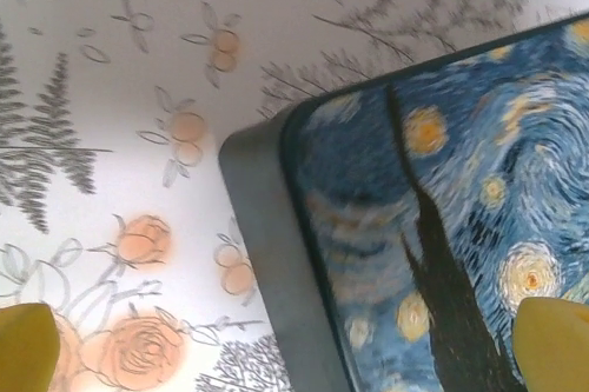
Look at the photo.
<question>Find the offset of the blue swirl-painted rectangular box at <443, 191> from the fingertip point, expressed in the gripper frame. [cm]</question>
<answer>4.2 centimeters right, 1.1 centimeters up and 3.4 centimeters forward to reach the blue swirl-painted rectangular box at <443, 191>.</answer>
